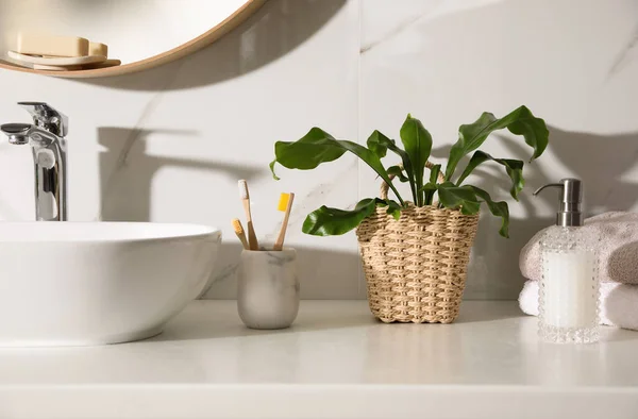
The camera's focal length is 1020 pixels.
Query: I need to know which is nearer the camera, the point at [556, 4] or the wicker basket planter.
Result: wicker basket planter
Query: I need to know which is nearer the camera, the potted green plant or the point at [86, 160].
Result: potted green plant
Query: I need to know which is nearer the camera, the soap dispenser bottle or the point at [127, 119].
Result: soap dispenser bottle
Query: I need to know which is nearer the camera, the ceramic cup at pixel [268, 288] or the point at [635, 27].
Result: ceramic cup at pixel [268, 288]
